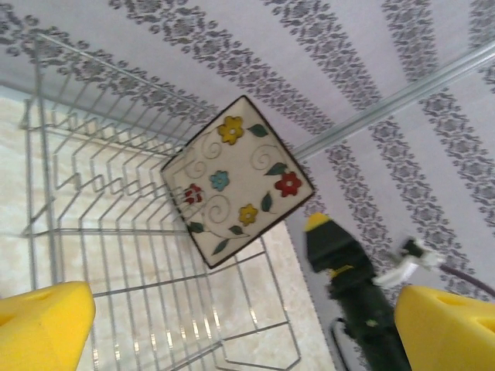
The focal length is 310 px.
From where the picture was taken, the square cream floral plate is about 50.3 cm away.
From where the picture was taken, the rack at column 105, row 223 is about 43.2 cm away.
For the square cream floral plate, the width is 21.3 cm.
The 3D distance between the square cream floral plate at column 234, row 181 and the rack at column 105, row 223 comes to 20.5 cm.
